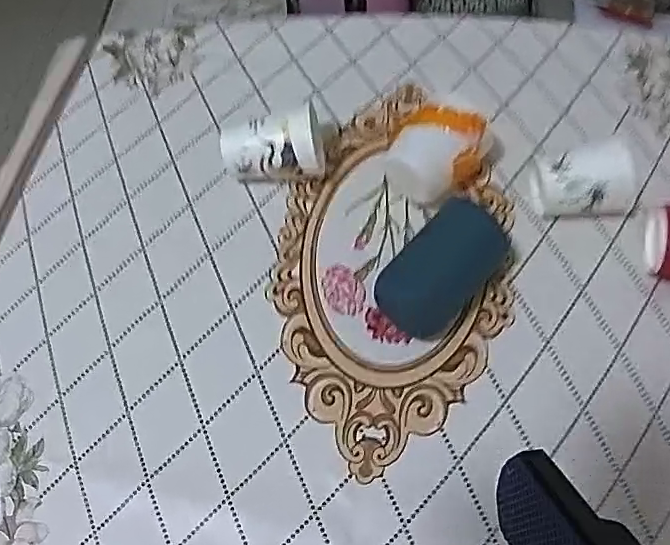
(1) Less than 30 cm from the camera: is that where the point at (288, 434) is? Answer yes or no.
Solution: No.
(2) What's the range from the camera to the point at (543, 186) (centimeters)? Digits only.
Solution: 52.8
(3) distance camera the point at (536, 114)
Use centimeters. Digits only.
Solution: 62.5
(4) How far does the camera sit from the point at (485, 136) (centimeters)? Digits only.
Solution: 54.9
